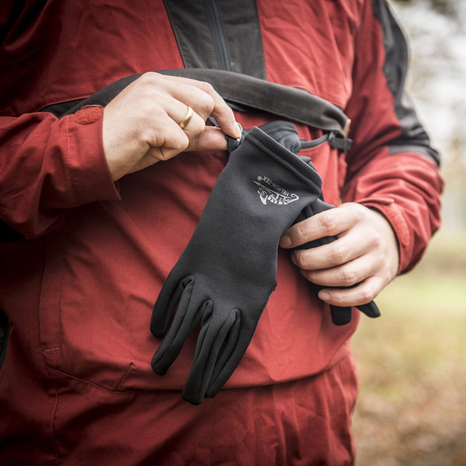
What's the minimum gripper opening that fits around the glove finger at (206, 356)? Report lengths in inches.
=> 0.8in.
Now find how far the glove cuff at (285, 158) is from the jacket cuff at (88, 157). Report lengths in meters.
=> 0.177m.
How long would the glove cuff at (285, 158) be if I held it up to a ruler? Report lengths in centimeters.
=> 8.4cm.
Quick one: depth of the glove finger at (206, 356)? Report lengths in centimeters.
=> 48.2cm.
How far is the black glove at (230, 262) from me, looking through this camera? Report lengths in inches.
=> 19.4in.
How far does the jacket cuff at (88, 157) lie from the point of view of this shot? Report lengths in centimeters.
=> 45.8cm.
